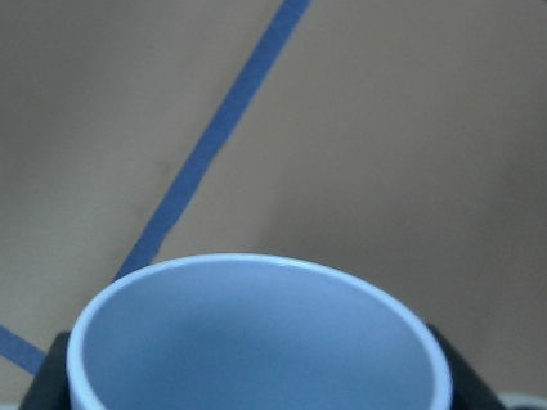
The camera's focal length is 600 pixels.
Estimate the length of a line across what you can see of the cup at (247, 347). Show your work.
Physical span ≈ 8.0 cm
Edges: (67, 347), (440, 347)
Apparent span = 440 - 67 = 373 px
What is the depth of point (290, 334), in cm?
15.9
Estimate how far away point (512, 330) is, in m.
0.24
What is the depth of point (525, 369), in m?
0.24
